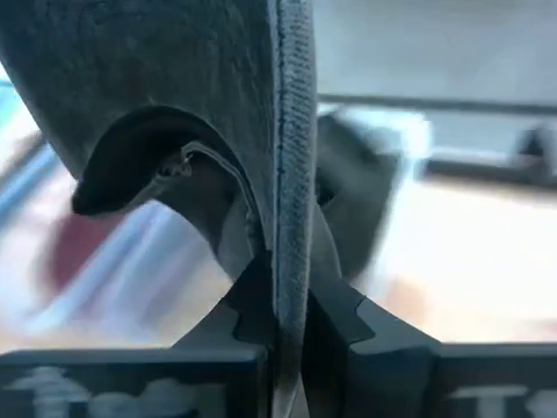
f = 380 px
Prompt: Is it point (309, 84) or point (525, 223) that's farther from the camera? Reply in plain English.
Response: Point (525, 223) lies farther out.

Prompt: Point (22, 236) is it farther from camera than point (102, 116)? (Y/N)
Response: Y

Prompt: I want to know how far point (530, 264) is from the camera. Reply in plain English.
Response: The depth is 385 millimetres.

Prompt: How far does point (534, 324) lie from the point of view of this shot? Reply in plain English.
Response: About 351 millimetres.

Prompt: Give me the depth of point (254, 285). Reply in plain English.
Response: The camera is 80 millimetres from point (254, 285).

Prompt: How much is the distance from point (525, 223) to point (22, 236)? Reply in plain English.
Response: roughly 692 millimetres

